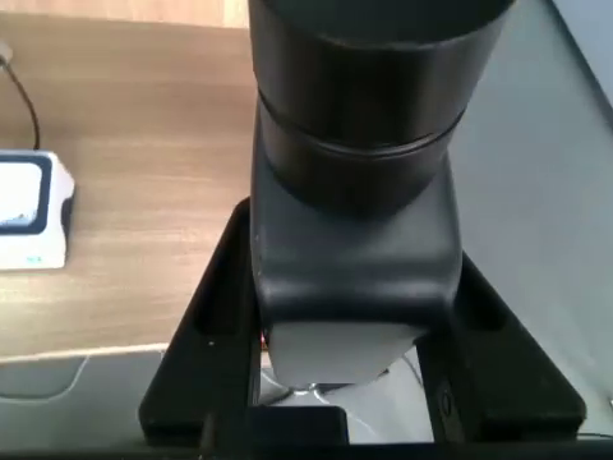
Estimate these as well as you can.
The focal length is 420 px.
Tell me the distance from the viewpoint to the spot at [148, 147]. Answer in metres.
0.546m
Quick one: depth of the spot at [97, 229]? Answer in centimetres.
49.1cm
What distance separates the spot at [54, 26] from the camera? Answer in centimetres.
56.1cm
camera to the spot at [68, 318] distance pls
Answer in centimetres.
44.5cm
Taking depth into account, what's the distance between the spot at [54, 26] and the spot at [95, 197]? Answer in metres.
0.262m
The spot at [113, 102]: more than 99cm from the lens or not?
no
